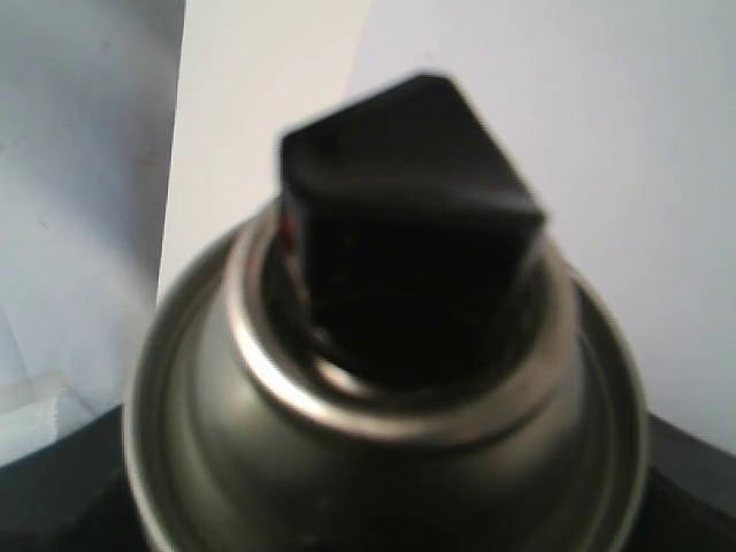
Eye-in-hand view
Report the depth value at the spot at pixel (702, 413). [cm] approximately 13.6 cm
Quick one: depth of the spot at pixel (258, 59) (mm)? approximately 254 mm
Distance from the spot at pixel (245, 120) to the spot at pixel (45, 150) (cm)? approximately 24.6 cm
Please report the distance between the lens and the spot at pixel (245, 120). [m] approximately 0.270 m
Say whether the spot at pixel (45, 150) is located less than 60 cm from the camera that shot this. yes
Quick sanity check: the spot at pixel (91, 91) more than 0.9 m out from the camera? no
